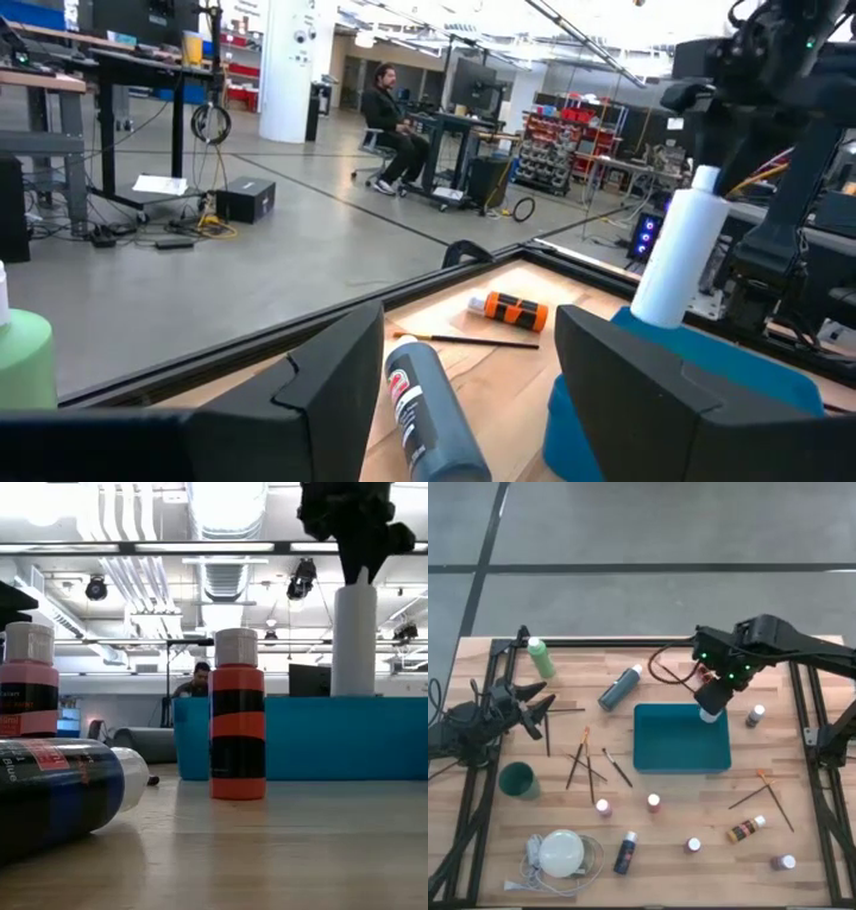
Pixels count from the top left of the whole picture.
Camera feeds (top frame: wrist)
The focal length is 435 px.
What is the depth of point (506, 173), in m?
4.431
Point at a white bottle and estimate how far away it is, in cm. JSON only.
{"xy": [681, 255], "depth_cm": 41.7}
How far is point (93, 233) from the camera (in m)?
2.433
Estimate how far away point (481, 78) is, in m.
4.626
